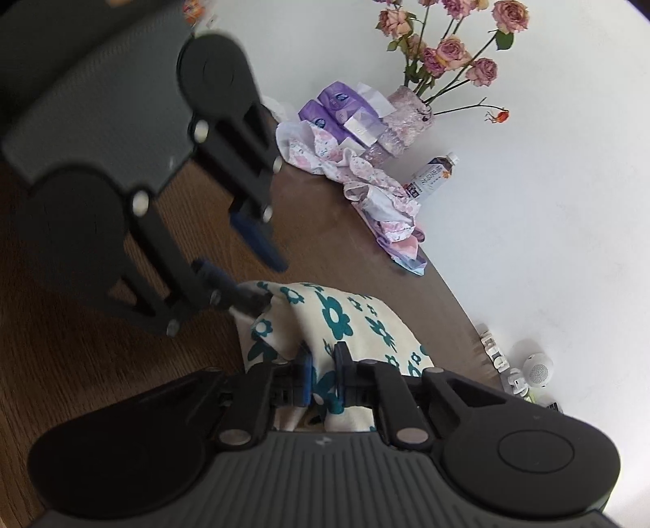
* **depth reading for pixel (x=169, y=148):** 0.095 m
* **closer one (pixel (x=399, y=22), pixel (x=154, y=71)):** Pixel (x=154, y=71)
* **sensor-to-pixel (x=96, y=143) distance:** 0.066 m
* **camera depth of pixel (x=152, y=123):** 0.083 m
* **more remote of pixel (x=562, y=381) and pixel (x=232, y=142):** Pixel (x=562, y=381)
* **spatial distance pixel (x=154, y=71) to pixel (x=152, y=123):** 0.019 m
